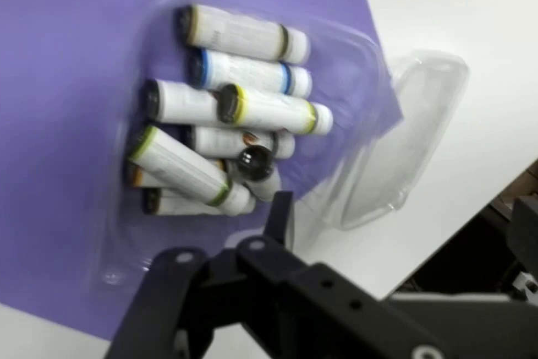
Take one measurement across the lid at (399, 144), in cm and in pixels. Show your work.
Physical span ≈ 20.0 cm
Edge pixels: (365, 222), (440, 52)
Apparent span = √((440 - 365)² + (222 - 52)²) = 186 px
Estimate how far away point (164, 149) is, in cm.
22.5
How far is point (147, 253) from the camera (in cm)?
31.7
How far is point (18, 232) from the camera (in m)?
0.254
